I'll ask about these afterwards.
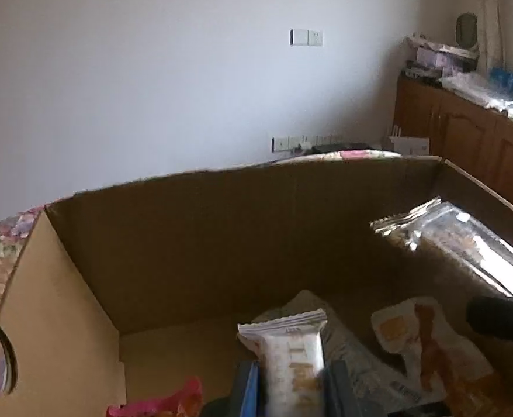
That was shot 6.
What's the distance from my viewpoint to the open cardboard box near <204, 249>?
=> 25.0 cm.
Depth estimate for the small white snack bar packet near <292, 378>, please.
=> 10.4 cm.
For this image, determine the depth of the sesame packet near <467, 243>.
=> 14.2 cm.
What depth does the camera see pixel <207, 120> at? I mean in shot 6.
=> 179.7 cm.
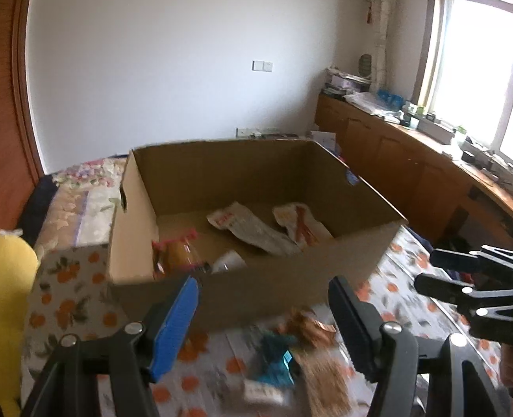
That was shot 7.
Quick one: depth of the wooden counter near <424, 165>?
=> 118.5 cm.
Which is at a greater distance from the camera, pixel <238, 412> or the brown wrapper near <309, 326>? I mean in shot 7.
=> The brown wrapper near <309, 326>.
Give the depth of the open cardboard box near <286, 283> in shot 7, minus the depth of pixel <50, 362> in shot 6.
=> 6.7 cm.
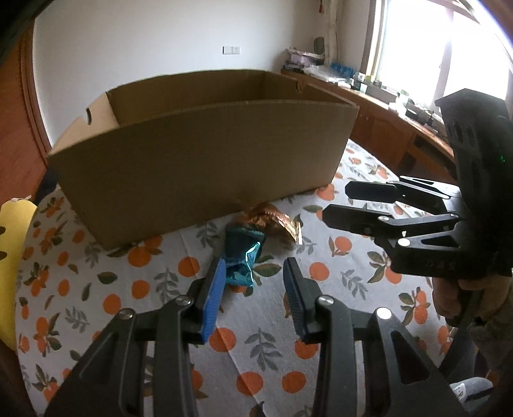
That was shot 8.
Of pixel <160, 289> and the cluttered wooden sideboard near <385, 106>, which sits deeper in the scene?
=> The cluttered wooden sideboard near <385, 106>.
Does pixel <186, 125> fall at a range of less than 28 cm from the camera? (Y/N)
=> Y.
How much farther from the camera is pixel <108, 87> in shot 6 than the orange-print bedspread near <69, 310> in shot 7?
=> 135.0 cm.
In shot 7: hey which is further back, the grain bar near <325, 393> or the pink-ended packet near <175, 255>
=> The pink-ended packet.
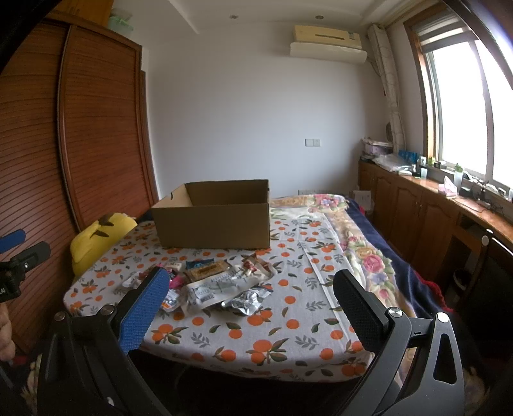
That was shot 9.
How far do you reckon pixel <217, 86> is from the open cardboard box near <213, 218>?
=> 203.0 cm.
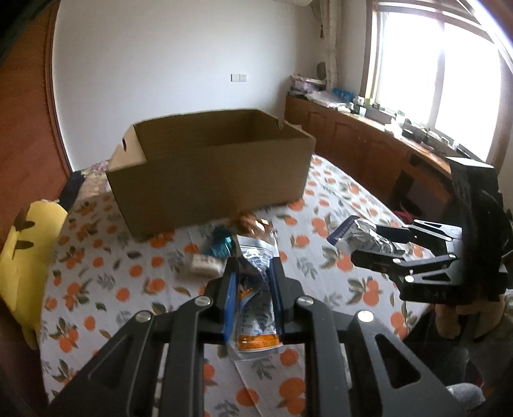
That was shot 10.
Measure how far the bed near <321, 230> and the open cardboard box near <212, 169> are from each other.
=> 19.2 cm.
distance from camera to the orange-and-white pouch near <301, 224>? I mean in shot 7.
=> 38.5 cm.
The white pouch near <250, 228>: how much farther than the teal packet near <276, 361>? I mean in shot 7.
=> 16.2 cm.
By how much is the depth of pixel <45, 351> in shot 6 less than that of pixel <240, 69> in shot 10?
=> 146.8 cm.
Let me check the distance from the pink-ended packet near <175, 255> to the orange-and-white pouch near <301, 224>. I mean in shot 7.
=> 20.2 cm.
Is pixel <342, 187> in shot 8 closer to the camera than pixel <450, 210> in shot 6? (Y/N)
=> N.
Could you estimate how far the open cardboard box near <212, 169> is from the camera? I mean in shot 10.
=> 24.4 cm.
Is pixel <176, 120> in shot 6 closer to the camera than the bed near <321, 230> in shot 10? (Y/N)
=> N.
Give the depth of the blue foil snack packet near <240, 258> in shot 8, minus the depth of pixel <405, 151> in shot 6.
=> -165.1 cm.
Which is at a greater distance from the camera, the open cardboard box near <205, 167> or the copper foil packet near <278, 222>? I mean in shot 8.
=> The copper foil packet.
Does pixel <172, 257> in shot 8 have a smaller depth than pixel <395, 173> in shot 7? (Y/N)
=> Y.
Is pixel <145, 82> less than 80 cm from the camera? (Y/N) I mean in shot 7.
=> N.
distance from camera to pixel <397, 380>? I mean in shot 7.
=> 4.4 cm.
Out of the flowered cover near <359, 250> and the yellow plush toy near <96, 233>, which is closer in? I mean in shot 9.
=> The yellow plush toy.
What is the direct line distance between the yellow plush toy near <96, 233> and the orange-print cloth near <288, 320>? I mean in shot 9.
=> 84.4 cm.
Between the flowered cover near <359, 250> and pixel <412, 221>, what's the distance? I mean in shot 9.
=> 79.3 cm.
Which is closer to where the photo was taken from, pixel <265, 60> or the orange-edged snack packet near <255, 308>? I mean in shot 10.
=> The orange-edged snack packet near <255, 308>.
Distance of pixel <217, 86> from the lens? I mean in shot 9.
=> 187.5 cm.
